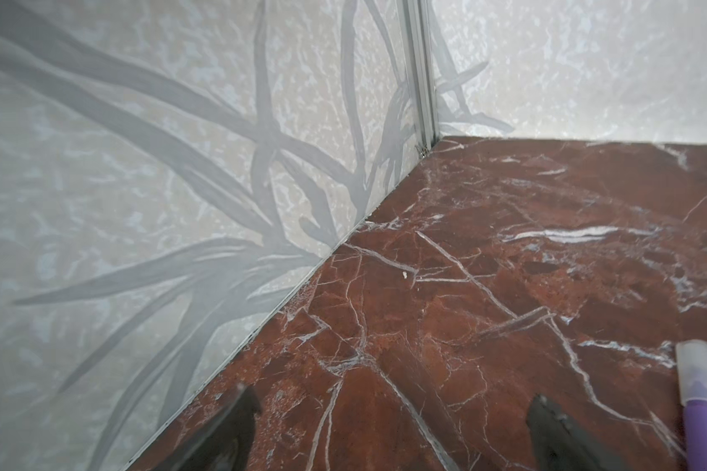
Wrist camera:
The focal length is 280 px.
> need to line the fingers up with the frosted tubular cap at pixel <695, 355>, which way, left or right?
Right
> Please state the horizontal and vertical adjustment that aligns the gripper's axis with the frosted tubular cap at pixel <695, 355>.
17.7 centimeters right, then 3.7 centimeters down
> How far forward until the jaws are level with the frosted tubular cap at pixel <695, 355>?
About 5.7 centimeters
